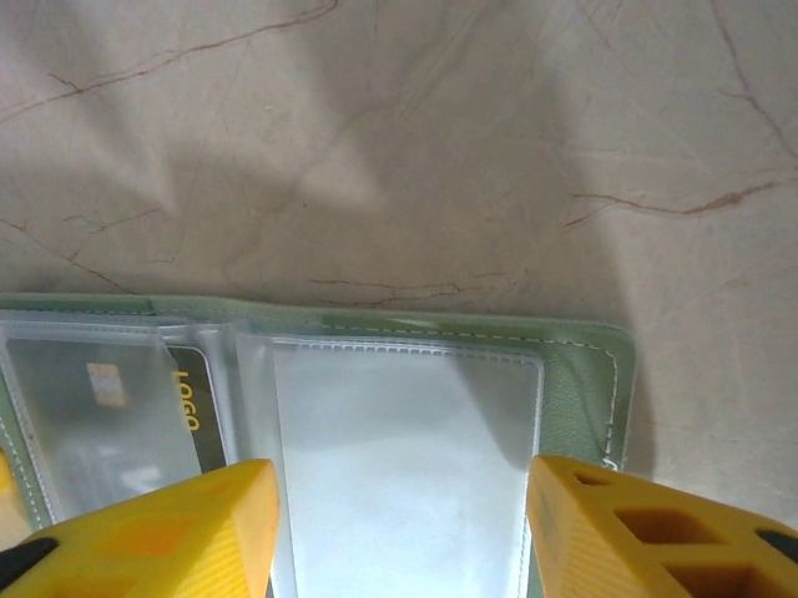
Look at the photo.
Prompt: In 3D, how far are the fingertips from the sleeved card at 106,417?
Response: 75 mm

